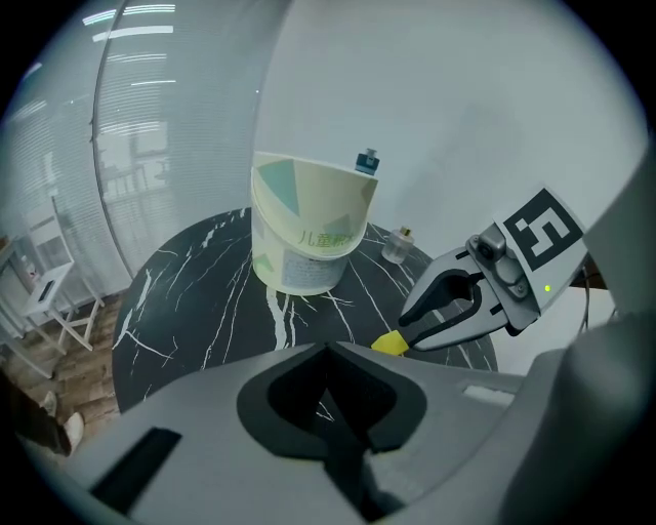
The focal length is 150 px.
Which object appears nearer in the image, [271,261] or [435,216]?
[271,261]

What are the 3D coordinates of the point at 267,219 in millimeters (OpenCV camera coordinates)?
(-72, -52, 171)

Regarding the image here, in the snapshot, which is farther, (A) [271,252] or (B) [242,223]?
(B) [242,223]

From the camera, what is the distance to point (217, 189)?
3.041 ft

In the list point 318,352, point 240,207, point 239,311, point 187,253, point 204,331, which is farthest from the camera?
point 240,207

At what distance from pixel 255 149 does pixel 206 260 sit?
3.802 feet

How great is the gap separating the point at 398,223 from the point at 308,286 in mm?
612

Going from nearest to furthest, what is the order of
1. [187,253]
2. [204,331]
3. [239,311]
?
1. [204,331]
2. [239,311]
3. [187,253]

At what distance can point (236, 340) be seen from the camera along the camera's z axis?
158mm

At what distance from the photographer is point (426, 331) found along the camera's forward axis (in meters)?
0.137

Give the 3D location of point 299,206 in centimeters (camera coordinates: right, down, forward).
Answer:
(-3.0, -6.0, 15.5)

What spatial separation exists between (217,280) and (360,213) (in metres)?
0.240

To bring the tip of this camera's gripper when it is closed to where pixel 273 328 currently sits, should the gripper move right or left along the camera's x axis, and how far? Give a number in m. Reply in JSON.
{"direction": "left", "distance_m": 0.079}

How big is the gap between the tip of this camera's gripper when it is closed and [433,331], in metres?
0.102

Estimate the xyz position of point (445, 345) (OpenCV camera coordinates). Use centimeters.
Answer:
(11.4, 7.9, 11.8)

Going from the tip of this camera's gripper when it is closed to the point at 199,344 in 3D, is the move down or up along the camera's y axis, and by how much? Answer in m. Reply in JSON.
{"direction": "down", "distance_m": 0.041}

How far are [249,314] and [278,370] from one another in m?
0.156

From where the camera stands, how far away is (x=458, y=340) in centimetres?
11.1

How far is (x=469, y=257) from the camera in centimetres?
13.2

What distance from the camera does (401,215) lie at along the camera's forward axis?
0.653 meters

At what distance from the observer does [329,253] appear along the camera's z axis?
0.650 feet

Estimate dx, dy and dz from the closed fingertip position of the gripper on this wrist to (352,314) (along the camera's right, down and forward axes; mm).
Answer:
(30, 26, 125)

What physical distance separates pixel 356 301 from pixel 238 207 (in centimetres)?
127.7

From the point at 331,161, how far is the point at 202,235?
70.7 cm

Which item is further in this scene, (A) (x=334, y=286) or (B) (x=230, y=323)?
(A) (x=334, y=286)

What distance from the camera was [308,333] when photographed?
0.192 m

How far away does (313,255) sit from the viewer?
18.8cm
